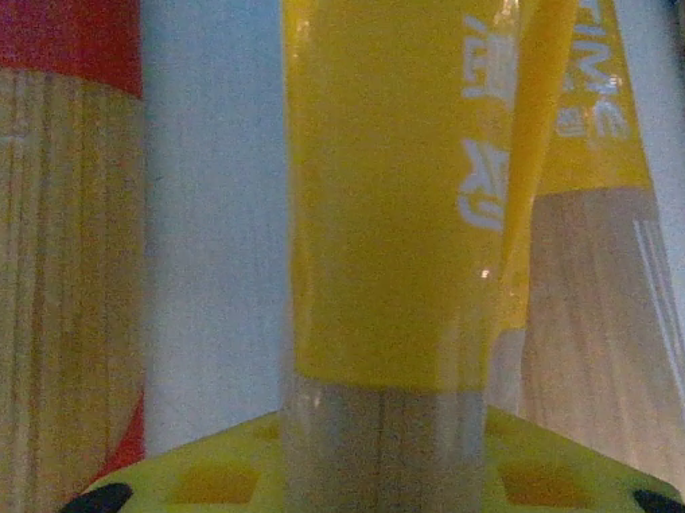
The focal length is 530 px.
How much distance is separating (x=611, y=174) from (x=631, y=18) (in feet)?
0.274

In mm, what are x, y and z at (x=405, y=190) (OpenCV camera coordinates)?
(7, -7, 54)

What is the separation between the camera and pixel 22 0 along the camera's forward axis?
0.128 m

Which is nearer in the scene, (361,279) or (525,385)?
(361,279)

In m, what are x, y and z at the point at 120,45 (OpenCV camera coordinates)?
(-0.060, -0.057, 0.141)

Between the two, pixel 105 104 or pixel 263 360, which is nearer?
pixel 105 104

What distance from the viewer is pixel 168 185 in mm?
158

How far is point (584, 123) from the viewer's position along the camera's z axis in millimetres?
148

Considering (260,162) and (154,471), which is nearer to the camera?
(154,471)

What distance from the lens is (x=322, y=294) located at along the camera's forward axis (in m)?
0.057

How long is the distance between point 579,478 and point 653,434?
103mm

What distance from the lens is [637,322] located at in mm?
147

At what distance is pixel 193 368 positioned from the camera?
155 millimetres

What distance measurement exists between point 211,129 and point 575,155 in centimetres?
10.9

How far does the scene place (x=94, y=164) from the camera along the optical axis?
13.4 centimetres

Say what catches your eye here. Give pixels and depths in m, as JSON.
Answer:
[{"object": "held yellow pack", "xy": [396, 167], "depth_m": 0.054}, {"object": "red pack", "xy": [32, 208], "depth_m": 0.126}]

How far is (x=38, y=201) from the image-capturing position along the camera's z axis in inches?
4.97

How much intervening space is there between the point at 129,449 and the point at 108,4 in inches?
4.53
